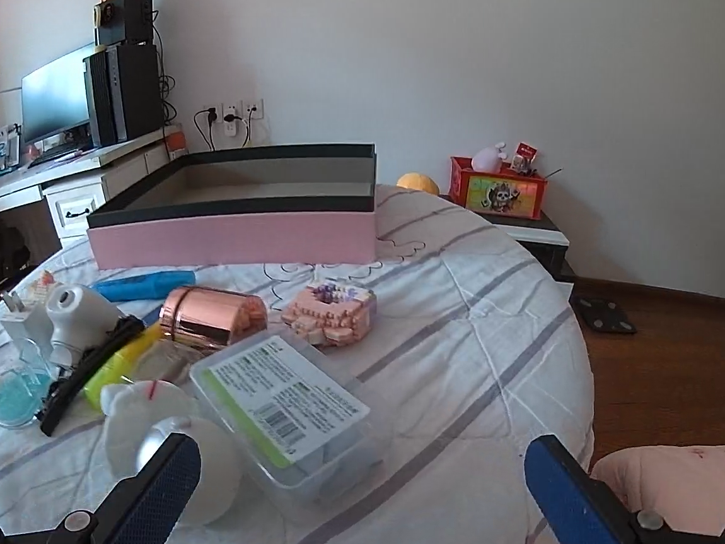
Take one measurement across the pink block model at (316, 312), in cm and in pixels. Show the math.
Real size: about 5.6 cm
Edge pixels: (285, 306), (372, 324)
Size in pixels = sqrt((372 - 285)^2 + (324 - 306)^2) = 89 px
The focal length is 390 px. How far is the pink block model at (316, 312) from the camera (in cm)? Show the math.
Distance from the camera = focal length * real size / size in pixels = 390 * 5.6 / 89 = 24.5 cm
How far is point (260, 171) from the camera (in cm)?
49.8
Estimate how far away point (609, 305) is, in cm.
155.5
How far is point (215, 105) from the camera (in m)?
1.29
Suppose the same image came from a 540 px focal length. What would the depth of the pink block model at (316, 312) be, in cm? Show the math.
Distance from the camera = focal length * real size / size in pixels = 540 * 5.6 / 89 = 34.0 cm
